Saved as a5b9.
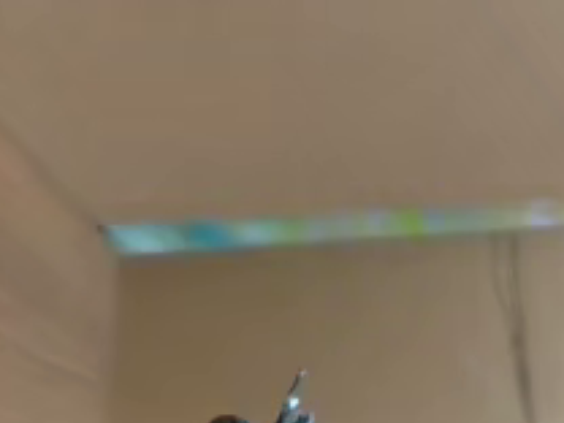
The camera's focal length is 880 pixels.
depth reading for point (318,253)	100.5 centimetres
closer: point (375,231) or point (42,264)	point (42,264)
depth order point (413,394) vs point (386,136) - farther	point (413,394)
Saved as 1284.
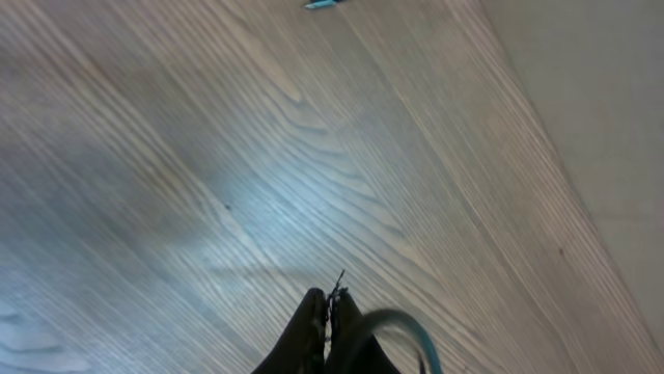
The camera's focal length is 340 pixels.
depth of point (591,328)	52.1 centimetres
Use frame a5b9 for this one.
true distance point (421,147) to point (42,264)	37.1 centimetres
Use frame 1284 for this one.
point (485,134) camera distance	41.7 centimetres
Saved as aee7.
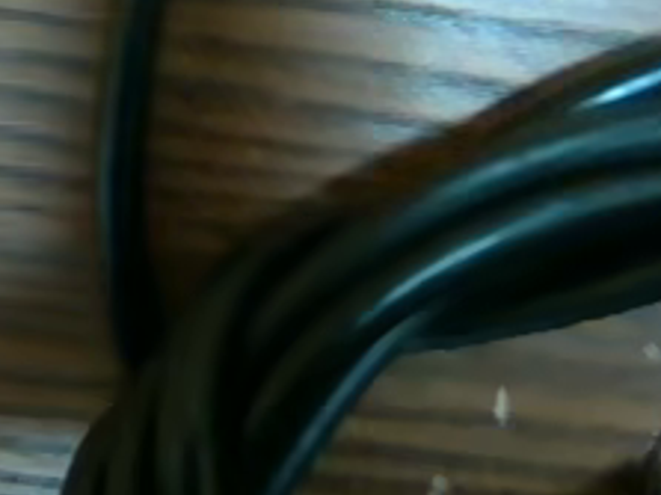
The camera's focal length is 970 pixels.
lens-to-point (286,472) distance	9.0 centimetres
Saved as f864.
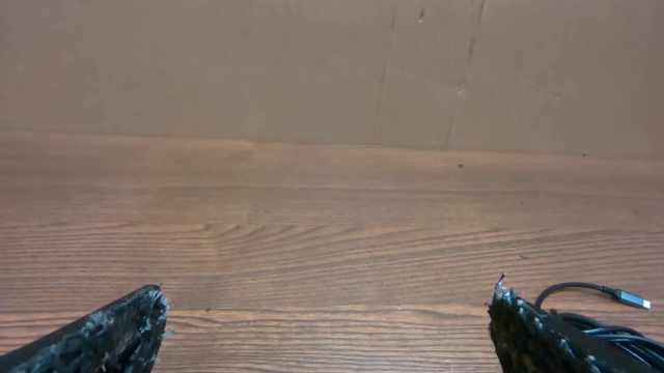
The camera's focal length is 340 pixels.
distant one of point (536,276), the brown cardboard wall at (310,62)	the brown cardboard wall at (310,62)
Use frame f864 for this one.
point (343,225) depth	41.2 centimetres
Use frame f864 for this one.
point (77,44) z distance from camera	51.0 centimetres
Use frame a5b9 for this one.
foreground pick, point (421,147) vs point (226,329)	point (421,147)
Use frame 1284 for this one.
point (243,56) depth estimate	30.3 centimetres
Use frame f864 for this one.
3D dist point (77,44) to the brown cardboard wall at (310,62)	35.8 centimetres
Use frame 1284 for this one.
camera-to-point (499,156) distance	42.8 centimetres
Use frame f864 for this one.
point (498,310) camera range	9.2 centimetres
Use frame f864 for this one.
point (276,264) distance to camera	34.3 centimetres
